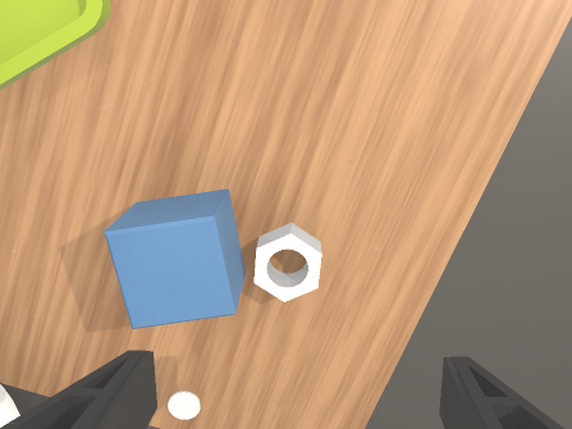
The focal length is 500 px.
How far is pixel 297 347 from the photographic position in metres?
0.282

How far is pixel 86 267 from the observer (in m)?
0.271

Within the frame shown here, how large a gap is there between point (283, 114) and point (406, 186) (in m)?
0.071

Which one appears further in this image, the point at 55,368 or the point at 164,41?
the point at 55,368

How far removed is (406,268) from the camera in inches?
10.47

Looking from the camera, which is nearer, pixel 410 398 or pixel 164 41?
pixel 164 41

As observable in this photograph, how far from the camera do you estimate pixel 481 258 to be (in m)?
0.264

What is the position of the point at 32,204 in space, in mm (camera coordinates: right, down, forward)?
(-126, -5, 261)

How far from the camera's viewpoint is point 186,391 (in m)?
0.293

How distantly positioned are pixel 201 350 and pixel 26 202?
0.118 m

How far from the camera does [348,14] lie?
228 millimetres

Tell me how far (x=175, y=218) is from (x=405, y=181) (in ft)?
0.372

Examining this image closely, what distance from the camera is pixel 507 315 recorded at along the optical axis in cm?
27.4

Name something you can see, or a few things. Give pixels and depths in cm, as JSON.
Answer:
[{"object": "cube", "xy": [178, 259], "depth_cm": 21.7}, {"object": "coin", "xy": [184, 405], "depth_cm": 29.3}, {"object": "nut", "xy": [288, 281], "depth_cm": 26.0}]

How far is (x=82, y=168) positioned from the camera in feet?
0.835

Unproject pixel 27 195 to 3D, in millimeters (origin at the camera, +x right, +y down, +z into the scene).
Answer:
(-128, -10, 260)
